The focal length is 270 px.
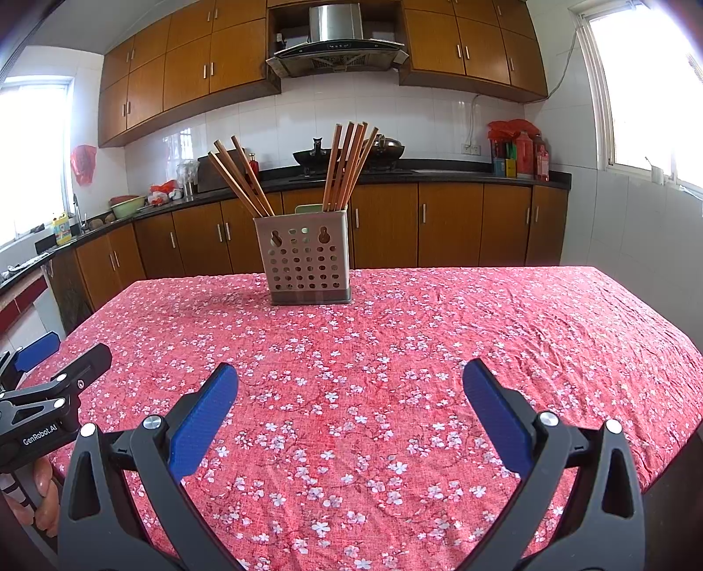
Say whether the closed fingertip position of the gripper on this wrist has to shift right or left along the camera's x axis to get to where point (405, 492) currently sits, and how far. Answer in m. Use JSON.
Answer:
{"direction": "right", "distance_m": 0.038}

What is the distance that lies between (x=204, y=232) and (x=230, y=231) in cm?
18.9

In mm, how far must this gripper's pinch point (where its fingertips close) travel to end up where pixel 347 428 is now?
118

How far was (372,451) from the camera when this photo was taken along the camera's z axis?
18.7 centimetres

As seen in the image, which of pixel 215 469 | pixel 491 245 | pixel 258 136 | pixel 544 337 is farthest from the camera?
pixel 258 136

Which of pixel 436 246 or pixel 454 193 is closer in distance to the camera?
pixel 454 193

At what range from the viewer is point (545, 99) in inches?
50.88

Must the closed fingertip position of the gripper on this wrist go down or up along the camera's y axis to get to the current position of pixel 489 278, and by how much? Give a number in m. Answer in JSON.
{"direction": "up", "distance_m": 0.049}

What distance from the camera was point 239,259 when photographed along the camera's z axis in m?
1.550

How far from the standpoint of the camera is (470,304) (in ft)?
1.278

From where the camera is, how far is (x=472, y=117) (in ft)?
5.496

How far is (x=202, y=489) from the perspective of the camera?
144 mm

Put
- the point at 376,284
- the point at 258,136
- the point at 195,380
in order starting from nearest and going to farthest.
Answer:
the point at 195,380
the point at 376,284
the point at 258,136

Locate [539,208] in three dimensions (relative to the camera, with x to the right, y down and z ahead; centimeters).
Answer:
(124.0, -50.7, 141.9)

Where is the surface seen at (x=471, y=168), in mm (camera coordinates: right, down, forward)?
(947, -917, 1846)

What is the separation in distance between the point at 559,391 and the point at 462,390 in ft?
0.369

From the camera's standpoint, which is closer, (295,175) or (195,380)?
(195,380)

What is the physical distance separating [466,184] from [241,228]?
1.322 metres

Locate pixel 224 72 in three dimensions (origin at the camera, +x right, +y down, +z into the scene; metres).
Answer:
(-0.821, -1.383, 1.205)

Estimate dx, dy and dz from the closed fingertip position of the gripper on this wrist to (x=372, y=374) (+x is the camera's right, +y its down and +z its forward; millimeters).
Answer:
(22, 56, 141)

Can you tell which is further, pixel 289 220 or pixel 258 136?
pixel 258 136

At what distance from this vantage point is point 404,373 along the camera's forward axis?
0.268m

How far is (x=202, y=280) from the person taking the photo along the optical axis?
52.5 cm

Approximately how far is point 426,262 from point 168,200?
2016 mm

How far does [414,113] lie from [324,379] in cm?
203.6

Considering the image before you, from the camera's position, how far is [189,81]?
1.198 meters

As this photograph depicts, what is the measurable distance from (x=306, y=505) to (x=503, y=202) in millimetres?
1732
